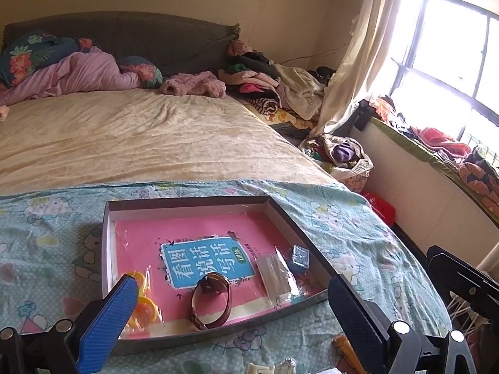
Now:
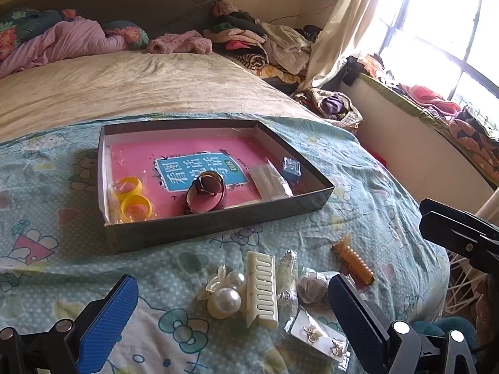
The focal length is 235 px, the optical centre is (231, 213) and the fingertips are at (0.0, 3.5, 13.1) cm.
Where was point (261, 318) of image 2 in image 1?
out of view
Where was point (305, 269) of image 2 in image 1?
[303, 372]
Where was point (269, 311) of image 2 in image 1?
out of view
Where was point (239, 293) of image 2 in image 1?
out of view
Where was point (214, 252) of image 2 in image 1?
[217, 359]
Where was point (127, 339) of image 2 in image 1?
out of view
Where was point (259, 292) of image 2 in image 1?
out of view
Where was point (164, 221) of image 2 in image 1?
[169, 338]
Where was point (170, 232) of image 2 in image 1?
[175, 342]
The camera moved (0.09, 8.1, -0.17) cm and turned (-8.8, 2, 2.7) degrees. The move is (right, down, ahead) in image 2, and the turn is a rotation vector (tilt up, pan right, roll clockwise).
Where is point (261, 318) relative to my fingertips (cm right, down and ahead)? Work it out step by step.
Match in image 1: out of view, so can't triangulate
Estimated depth ≈ 17.4 cm
Right of the camera ≈ 2.5 cm
Down from the camera ≈ 8.4 cm
From the fingertips = (right, down, depth) - fingertips = (2.5, 8.4, 17.4) - (0.0, 3.5, 13.1) = (2.5, 4.9, 4.3) cm
Is that point where the fingertips would close? no
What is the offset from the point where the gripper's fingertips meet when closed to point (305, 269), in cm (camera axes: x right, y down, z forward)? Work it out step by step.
Match in image 1: (303, 372)
Lens distortion: too large to triangulate
Estimated depth ≈ 24.1 cm
Right of the camera ≈ 8.0 cm
Down from the camera ≈ 6.0 cm
From the fingertips = (right, down, depth) - fingertips = (8.0, 6.0, 24.1) - (0.0, 3.5, 13.1) = (8.0, 2.5, 11.0) cm
Is that point where the fingertips would close? no
